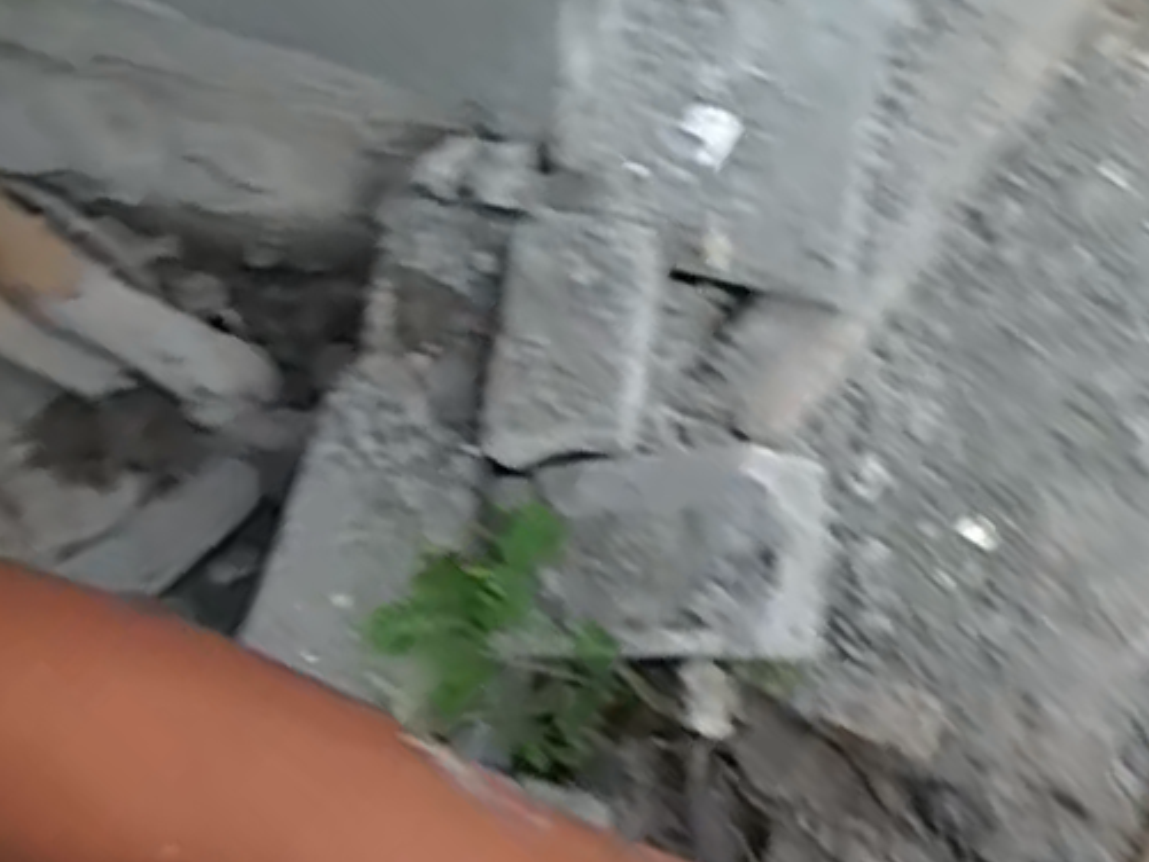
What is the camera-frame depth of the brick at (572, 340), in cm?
73.0
